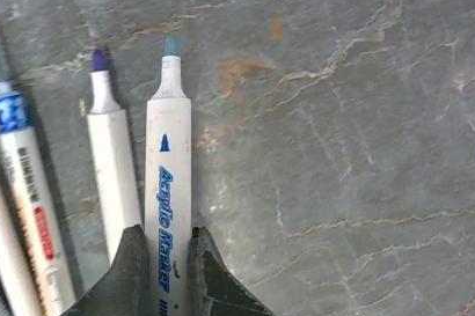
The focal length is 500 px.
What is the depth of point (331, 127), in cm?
17.8
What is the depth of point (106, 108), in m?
0.164
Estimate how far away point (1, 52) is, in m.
0.164
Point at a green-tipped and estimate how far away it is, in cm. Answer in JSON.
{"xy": [172, 38], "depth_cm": 16.7}
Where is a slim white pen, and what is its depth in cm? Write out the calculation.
Location: (107, 114)
Edges: (93, 157), (131, 152)
Apparent span = sqrt((131 - 93)^2 + (157 - 152)^2) = 38 px
Physical span: about 1.3 cm
Depth = focal length * physical span / apparent span = 500 * 1.3 / 38 = 17.1 cm
